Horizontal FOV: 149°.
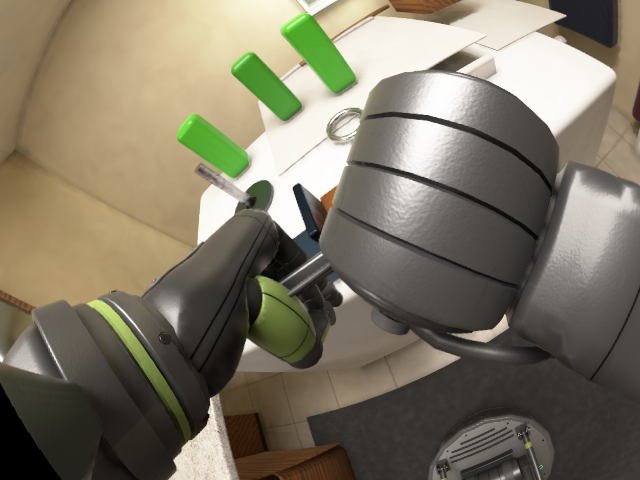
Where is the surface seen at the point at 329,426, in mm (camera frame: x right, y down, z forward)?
(54, 1057, 1116)

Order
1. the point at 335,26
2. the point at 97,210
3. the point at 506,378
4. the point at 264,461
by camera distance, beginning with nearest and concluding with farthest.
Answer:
the point at 506,378
the point at 264,461
the point at 335,26
the point at 97,210

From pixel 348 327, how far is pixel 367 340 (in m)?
0.217

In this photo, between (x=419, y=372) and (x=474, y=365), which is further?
(x=419, y=372)

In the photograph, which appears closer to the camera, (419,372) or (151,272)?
(419,372)

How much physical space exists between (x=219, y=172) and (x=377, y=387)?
2.154 meters

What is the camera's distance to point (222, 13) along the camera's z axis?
110.5 centimetres

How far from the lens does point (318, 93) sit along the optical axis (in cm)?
70.8

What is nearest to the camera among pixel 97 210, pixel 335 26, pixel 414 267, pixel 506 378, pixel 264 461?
pixel 414 267

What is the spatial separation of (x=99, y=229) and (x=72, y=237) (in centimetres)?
32.5

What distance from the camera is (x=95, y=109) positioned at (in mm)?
1205

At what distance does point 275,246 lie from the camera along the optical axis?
0.419 feet

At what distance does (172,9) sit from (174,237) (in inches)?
92.24

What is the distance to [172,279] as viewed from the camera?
2.94 inches

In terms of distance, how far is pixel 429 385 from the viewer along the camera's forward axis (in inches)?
37.42

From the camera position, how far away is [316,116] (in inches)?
25.41

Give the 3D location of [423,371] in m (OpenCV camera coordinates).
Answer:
(0.508, 0.645, 1.015)

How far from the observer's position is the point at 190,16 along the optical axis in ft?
3.398

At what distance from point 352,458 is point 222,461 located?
0.881 m

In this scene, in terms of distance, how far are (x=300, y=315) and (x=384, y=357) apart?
1.253m

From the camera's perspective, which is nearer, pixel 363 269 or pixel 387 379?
pixel 363 269

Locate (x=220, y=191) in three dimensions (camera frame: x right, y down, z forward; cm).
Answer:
(-36.0, -17.5, 82.9)

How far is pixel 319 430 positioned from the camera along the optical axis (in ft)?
3.715
